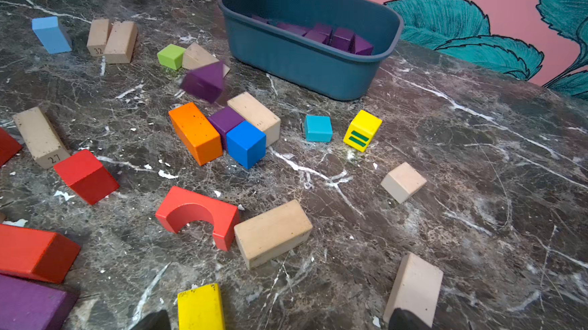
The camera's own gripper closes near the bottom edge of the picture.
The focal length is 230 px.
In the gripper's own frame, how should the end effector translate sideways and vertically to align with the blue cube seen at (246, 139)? 32 millimetres to the left, 33 millimetres up
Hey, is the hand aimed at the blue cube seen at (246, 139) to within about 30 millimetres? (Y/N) N
